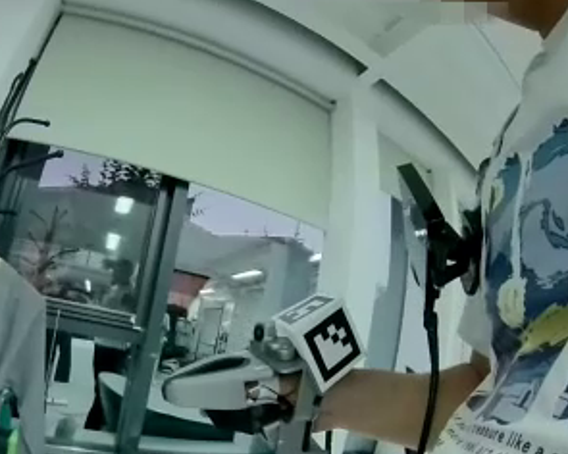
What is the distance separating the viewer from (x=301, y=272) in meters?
1.599

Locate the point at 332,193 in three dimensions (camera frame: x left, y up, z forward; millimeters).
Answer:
(-234, 164, 1555)

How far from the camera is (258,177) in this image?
1.364 m

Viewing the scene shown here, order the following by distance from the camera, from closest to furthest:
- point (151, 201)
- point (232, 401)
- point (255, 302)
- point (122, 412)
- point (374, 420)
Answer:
point (232, 401) < point (374, 420) < point (122, 412) < point (151, 201) < point (255, 302)

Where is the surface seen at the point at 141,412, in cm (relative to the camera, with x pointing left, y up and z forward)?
(49.8, -69.9, 85.4)

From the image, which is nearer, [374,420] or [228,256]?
[374,420]

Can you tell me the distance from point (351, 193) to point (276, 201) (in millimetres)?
356

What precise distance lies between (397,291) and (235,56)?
1628mm

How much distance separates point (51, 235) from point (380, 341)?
1879 mm

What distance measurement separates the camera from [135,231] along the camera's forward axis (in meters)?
1.096

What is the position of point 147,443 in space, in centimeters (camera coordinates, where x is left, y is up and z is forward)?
(60.2, -106.4, 105.8)

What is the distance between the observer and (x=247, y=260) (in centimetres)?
143.9

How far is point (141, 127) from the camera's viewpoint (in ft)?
3.673

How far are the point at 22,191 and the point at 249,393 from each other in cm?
121.6

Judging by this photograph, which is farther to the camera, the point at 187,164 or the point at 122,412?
the point at 187,164

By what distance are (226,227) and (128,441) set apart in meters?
1.058

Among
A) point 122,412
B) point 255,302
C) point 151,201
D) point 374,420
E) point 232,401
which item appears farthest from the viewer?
point 255,302

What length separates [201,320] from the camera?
1231 millimetres

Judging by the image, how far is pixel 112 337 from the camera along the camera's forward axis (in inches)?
35.05

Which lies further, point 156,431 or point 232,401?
point 156,431

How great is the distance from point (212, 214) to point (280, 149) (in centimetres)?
45.0

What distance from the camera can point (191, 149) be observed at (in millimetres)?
1217

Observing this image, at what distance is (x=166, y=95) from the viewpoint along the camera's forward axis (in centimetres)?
122.9
